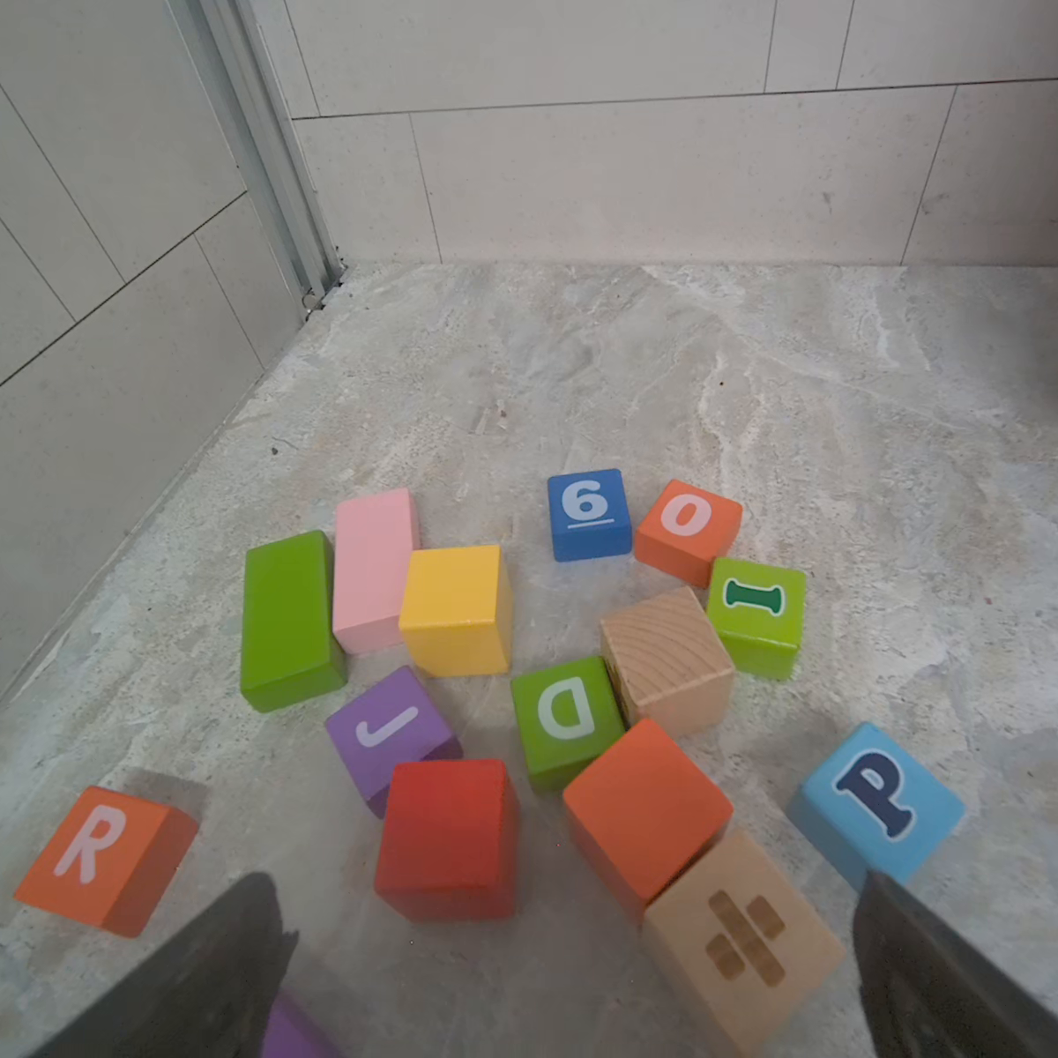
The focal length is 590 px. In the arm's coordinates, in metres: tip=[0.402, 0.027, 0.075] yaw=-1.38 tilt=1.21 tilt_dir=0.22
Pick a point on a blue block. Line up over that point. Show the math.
Blue block: at (871, 809)
Where the gripper would land: (596, 966)
Offset right in the picture ≈ 0.069 m
Offset up in the picture ≈ 0.026 m
Picture right, in the arm's axes = (cos(yaw), sin(yaw)) = (cos(-1.38), sin(-1.38)) = (0.190, -0.982)
Picture up, in the arm's axes = (-sin(yaw), cos(yaw)) = (0.982, 0.190)
Move = offset right · picture right + offset up · picture up = 0.069 · (0.190, -0.982) + 0.026 · (0.982, 0.190) = (0.039, -0.063) m
Goal = tip + move = (0.402, 0.027) + (0.039, -0.063) = (0.441, -0.036) m
Length of the move = √(0.039² + (-0.063)²) = 0.074 m
Already lined up (within 0.02 m)? 0.074 ≥ 0.02, so no
